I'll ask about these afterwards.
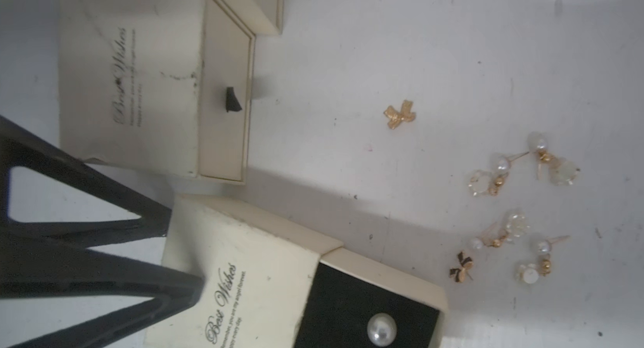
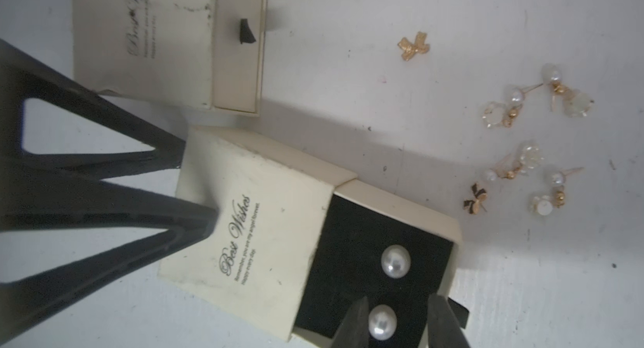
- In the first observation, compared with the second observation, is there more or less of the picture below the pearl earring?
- Less.
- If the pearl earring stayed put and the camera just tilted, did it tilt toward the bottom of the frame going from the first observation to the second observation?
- Yes.
